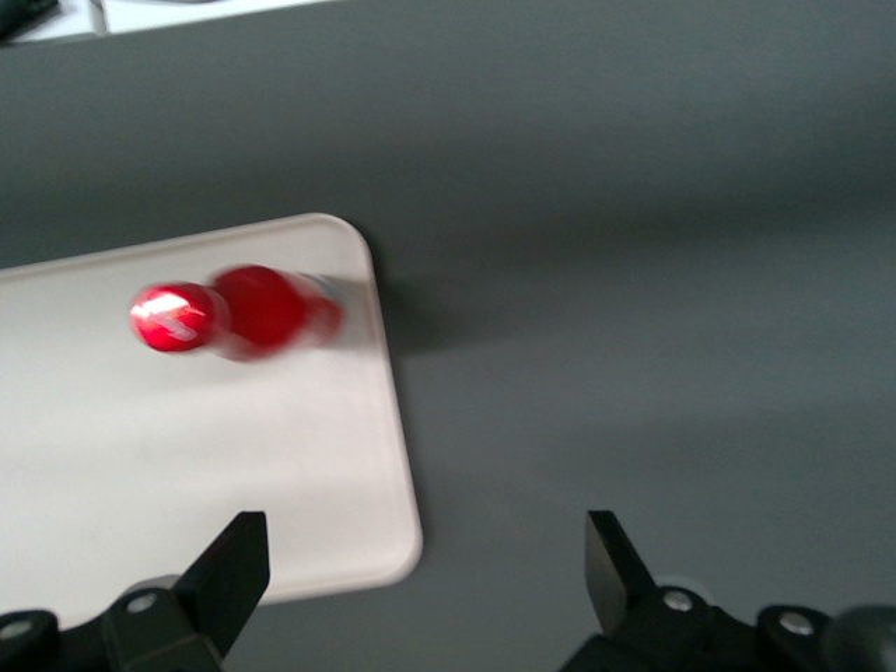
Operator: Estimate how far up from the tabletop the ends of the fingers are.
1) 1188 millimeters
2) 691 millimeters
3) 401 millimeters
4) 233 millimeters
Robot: 4)
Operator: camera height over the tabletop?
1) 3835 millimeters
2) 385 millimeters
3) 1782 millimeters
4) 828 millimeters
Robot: 2)
